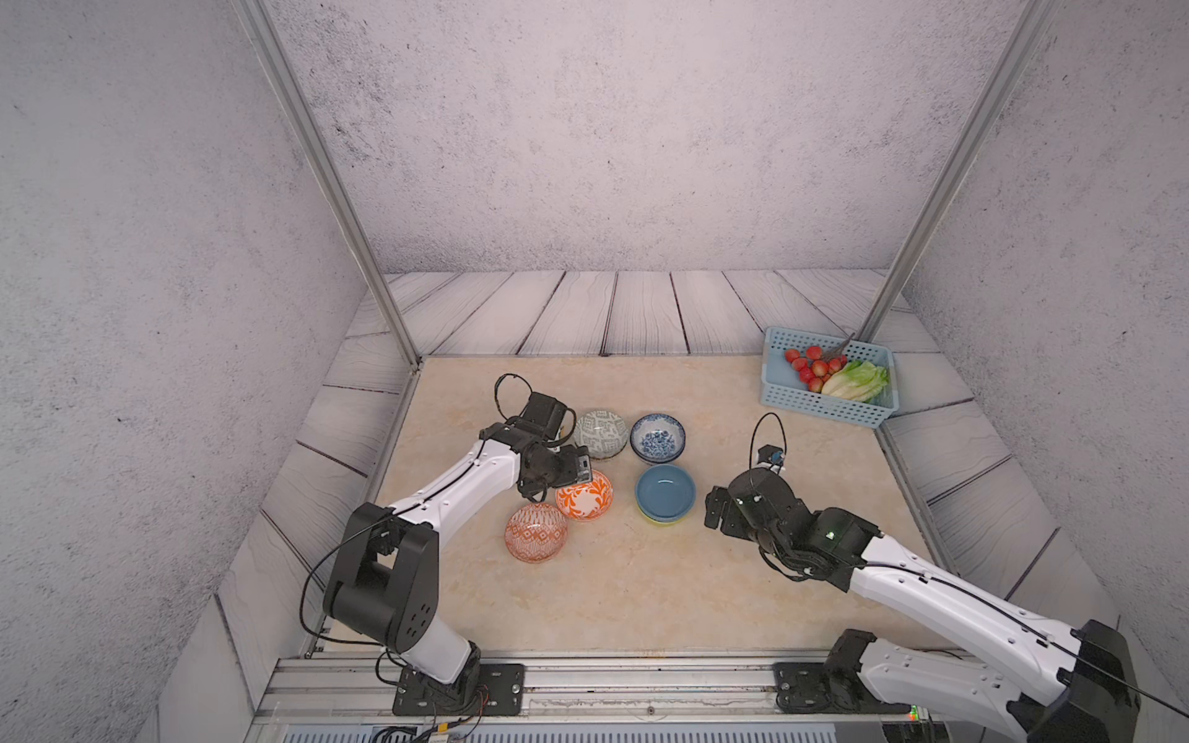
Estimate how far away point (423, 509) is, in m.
0.491
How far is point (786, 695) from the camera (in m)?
0.733
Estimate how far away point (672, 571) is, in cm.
87.5
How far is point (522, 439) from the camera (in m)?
0.647
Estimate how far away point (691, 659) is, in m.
0.779
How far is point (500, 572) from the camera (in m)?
0.877
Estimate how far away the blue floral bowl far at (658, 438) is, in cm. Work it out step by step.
Physical span ≈ 12.2 cm
Opposite edges: (630, 438), (687, 438)
Apparent span = 687 - 630 = 57 px
Focal length ≈ 470 px
Distance from the camera = focal length × physical span / apparent span = 470 × 12.2 / 57 = 100.6 cm
